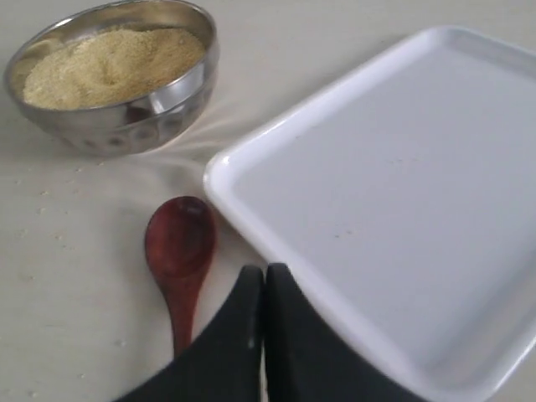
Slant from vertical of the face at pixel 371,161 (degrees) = 89°
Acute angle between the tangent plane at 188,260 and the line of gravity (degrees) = 86°
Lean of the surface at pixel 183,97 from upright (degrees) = 7°
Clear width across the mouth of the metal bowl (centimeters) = 13.3 cm
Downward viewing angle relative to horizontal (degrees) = 49°
